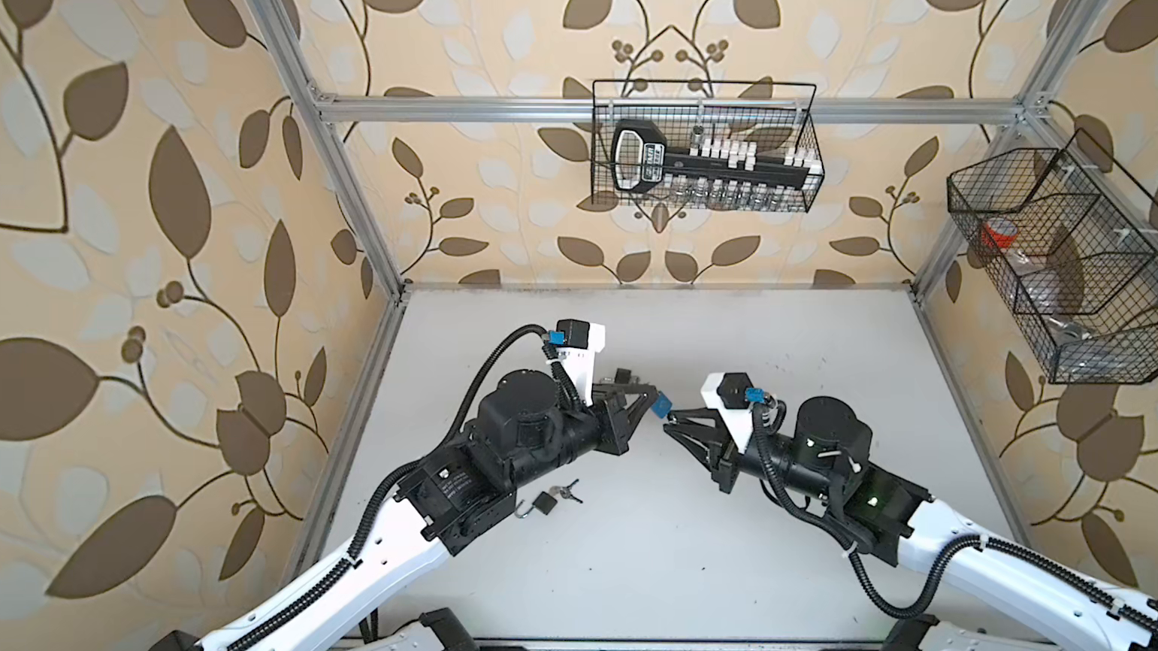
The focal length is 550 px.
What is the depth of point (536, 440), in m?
0.504
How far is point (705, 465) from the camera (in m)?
0.661
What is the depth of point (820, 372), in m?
1.090
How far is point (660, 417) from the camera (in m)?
0.667
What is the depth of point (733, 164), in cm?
83.8
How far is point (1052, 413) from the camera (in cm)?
89.4
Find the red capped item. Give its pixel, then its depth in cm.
(999, 231), 89.5 cm
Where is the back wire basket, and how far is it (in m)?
(657, 146), 0.840 m
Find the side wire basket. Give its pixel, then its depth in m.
(1097, 305), 0.759 m
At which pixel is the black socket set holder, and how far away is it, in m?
(642, 158), 0.858 m
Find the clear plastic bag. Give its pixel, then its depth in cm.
(1082, 353), 64.8 cm
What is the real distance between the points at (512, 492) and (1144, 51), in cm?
97.9
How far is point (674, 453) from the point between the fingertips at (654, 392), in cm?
8.4
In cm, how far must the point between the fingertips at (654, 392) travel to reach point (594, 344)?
10.8
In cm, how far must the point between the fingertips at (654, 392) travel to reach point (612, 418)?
11.1
